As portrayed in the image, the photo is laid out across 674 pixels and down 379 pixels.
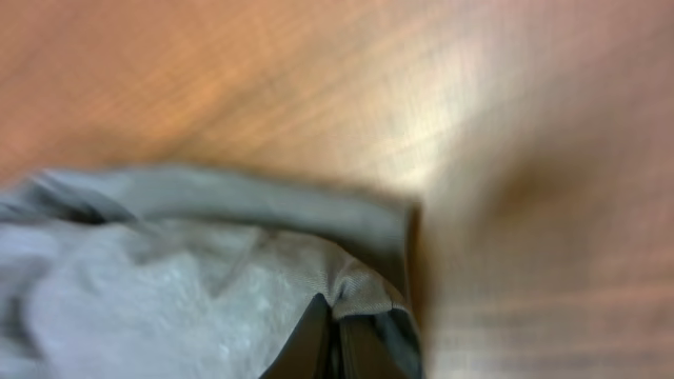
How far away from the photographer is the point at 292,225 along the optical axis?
156 millimetres

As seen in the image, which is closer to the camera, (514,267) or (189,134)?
(514,267)

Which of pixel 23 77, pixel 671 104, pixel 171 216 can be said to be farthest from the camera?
pixel 23 77

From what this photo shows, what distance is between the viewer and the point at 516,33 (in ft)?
0.38

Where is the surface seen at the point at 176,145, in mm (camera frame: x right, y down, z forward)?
(-81, -22, 175)

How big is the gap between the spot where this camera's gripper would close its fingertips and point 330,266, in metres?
0.05

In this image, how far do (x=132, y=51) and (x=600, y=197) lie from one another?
0.22 meters

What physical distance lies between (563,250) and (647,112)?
0.164ft

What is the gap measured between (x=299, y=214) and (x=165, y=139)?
3.34 inches

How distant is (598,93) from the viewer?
108 millimetres

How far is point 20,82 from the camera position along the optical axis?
8.51 inches

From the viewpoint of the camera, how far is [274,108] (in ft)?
0.50

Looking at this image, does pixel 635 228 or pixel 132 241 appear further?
pixel 132 241

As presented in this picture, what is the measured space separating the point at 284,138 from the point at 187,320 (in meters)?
0.11

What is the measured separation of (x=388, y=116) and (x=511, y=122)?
0.04m

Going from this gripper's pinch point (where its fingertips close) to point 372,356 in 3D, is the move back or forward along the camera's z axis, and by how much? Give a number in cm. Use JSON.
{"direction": "back", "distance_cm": 3.5}

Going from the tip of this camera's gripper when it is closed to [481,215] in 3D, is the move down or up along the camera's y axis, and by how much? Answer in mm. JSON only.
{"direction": "up", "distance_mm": 25}

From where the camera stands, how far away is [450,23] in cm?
12.2

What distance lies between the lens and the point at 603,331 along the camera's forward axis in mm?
116

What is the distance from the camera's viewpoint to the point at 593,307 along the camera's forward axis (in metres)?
0.12

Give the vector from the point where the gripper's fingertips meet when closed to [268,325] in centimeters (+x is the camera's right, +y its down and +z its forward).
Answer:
(-3.0, 2.8, 6.0)

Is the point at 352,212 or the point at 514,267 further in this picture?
the point at 352,212

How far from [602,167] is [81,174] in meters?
0.25

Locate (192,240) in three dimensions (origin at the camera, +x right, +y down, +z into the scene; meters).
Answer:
(-0.070, 0.026, 0.169)

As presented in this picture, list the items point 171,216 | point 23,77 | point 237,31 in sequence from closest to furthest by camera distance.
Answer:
point 237,31, point 171,216, point 23,77

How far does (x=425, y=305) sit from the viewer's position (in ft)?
0.45

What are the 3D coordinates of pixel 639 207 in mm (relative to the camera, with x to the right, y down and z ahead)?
(98, 6, 108)
